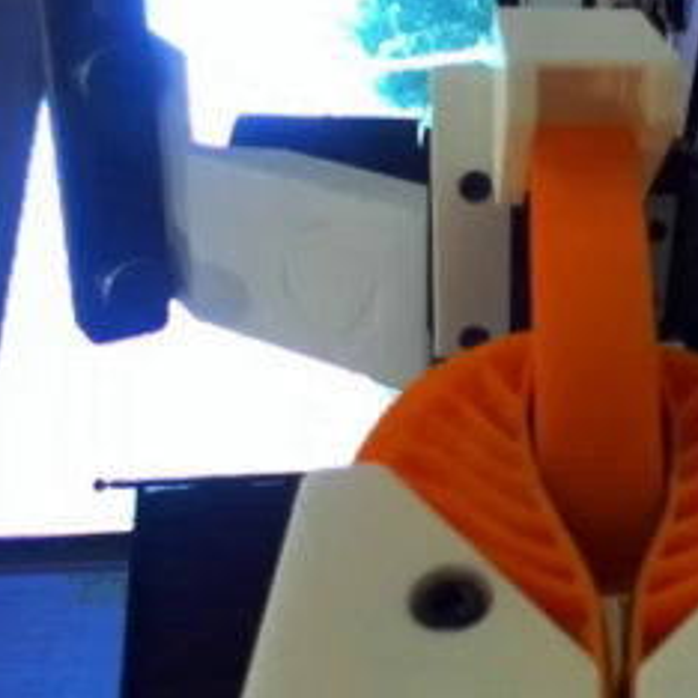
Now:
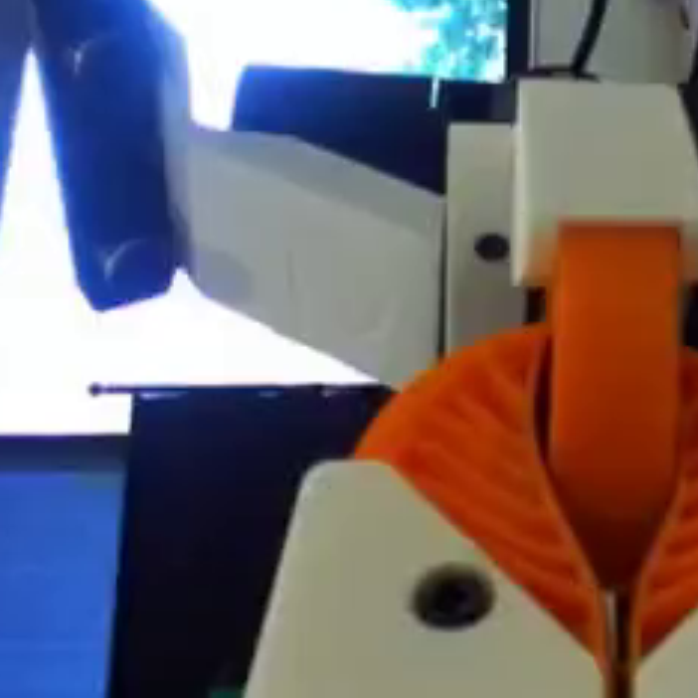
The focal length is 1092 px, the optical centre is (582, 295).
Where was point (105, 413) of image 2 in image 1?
[110, 510]
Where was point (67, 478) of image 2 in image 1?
[71, 579]
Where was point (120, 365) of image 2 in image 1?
[123, 459]
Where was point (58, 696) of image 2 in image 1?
out of view
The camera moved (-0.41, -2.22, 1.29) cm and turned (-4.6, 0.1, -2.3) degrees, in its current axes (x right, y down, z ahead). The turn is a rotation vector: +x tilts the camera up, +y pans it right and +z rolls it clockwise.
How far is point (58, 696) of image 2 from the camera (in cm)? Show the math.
Same point in image 1: out of view, so can't triangulate
Estimated depth ≈ 266.0 cm
